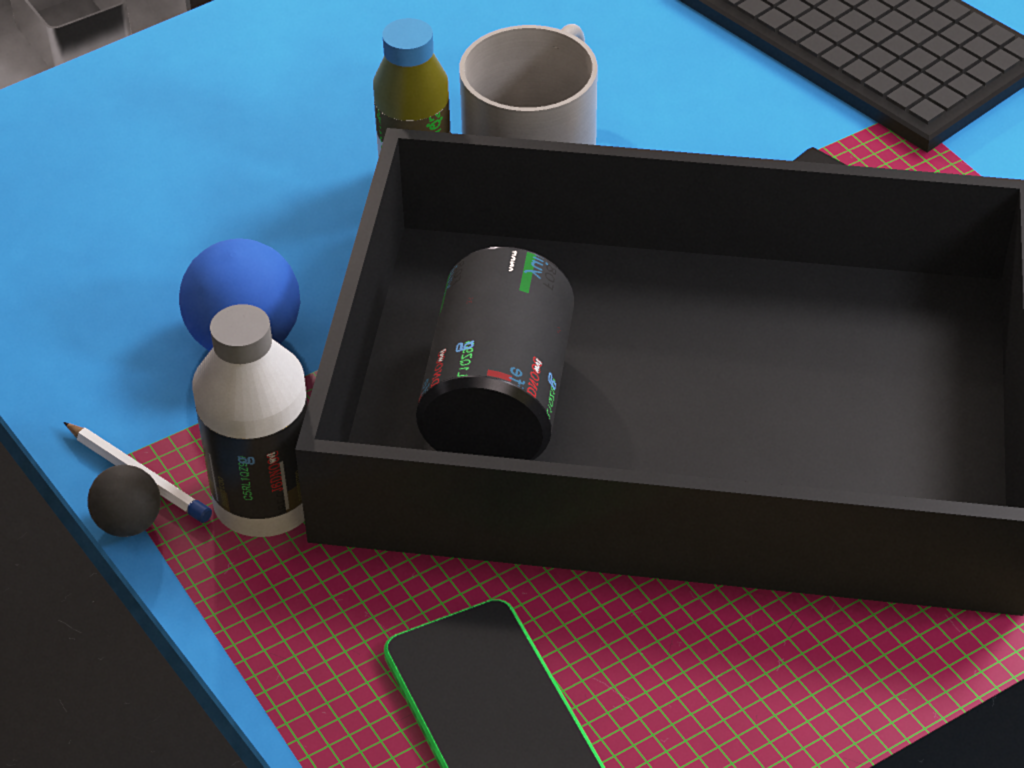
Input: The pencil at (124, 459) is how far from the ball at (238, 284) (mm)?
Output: 116 mm.
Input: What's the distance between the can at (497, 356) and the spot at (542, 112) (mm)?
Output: 200 mm.
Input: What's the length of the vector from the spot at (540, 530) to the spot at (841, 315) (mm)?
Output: 259 mm.
